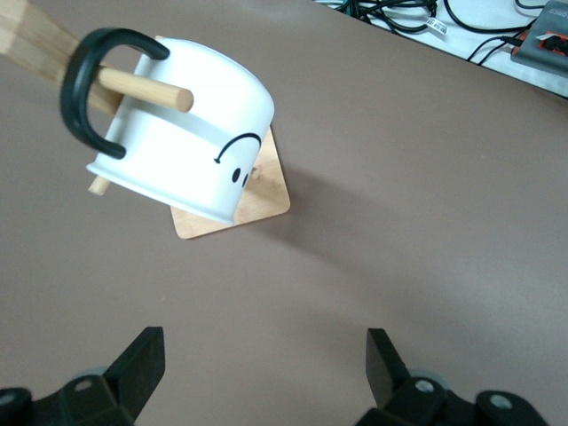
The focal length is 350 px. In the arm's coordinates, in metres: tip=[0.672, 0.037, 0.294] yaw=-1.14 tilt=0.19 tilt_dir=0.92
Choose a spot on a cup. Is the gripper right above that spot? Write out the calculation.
Cup: at (190, 160)
Going straight down, the gripper lands at: (300, 281)
Offset right in the picture ≈ -0.040 m
Offset up in the picture ≈ 0.094 m
Picture right, in the arm's axes = (cos(yaw), sin(yaw)) = (cos(-1.14), sin(-1.14)) = (0.418, -0.909)
Picture up, in the arm's axes = (-sin(yaw), cos(yaw)) = (0.909, 0.418)
Move = offset right × picture right + offset up × picture up = -0.040 × (0.418, -0.909) + 0.094 × (0.909, 0.418) = (0.069, 0.076) m
New position = tip + move = (0.672, 0.037) + (0.069, 0.076) = (0.741, 0.113) m
Distance to move = √(0.069² + 0.076²) = 0.103 m
Lined up (within 0.02 m)? 0.103 ≥ 0.02, so no
